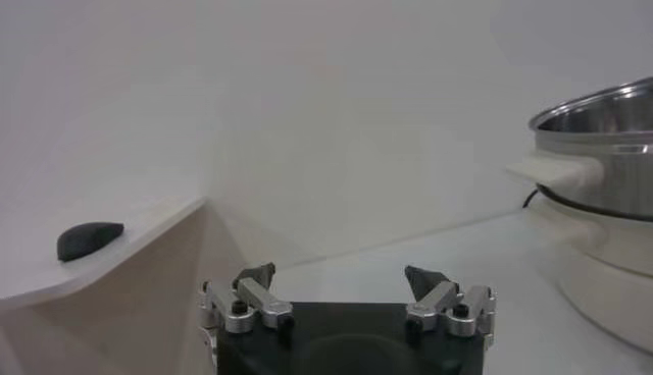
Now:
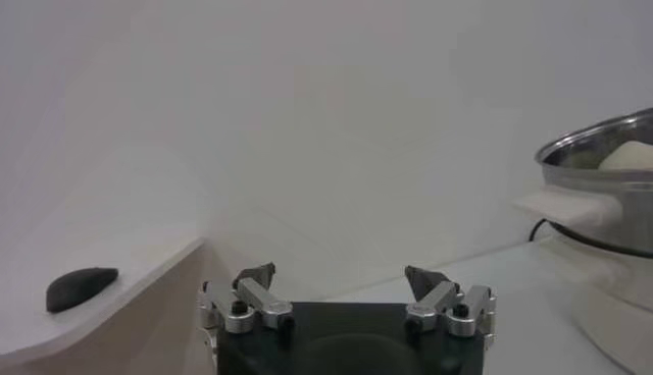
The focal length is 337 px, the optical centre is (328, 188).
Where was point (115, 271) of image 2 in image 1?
[121, 226]
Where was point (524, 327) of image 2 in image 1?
[508, 288]
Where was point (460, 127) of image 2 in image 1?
[461, 95]
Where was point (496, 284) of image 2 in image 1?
[486, 249]
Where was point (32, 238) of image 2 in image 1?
[39, 195]
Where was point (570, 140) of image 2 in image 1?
[566, 108]
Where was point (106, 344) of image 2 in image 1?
[114, 297]
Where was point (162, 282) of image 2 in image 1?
[166, 240]
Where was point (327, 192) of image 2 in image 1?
[326, 156]
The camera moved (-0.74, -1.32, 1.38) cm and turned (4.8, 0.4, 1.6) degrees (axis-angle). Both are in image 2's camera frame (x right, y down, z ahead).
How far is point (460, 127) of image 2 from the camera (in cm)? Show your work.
In image 1: (461, 95)
Lens distortion: small
Without the rotation = (461, 95) rotated by (-4.8, -0.4, -1.6) degrees = (454, 121)
Disparity in x = 454 − 460 = -6 px, too small to triangulate
Depth ≈ 60.7 cm
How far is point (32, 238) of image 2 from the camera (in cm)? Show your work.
In image 1: (39, 195)
Lens distortion: small
Without the rotation = (39, 195) rotated by (-4.8, -0.4, -1.6) degrees = (34, 232)
Disparity in y = 232 − 238 = -6 px, too small to triangulate
Depth ≈ 69.4 cm
